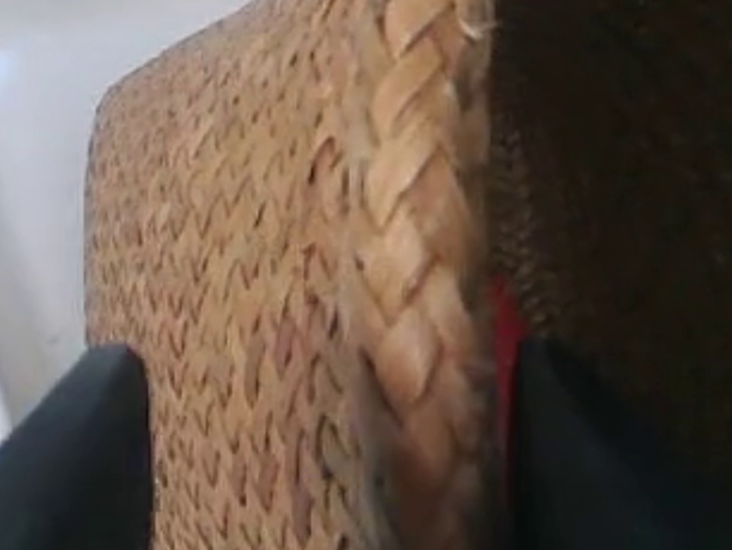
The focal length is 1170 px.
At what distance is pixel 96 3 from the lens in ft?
1.31

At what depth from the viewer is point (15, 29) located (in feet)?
1.24

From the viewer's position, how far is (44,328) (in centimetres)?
35.0

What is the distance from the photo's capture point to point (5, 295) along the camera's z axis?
0.35m

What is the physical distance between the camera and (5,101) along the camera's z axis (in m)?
0.37

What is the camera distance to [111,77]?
1.290 ft
